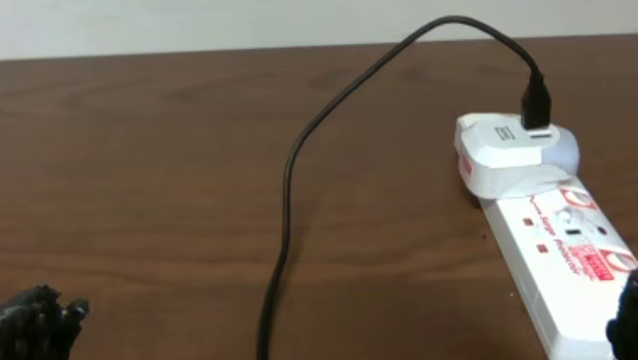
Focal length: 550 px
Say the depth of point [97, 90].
545 mm
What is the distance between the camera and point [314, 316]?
310 mm
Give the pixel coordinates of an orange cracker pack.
I can't tell, because I don't see any orange cracker pack.
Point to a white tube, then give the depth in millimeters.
This image doesn't seem to have a white tube in it.
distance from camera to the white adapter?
329 mm
